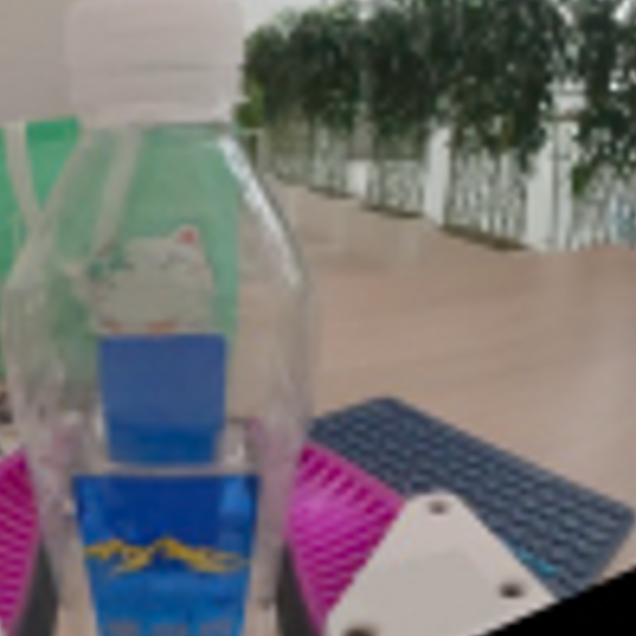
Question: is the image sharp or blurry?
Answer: The image is blurry and looks low resolution.

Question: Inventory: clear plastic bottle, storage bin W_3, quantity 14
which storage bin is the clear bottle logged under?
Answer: The clear bottle is logged under storage bin W_3.

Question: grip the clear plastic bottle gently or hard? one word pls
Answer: Gently

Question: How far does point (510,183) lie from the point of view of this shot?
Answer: About 2.84 m.

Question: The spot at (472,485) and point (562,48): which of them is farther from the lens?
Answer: Point (562,48).

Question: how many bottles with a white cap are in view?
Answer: There is one bottle with a white cap.

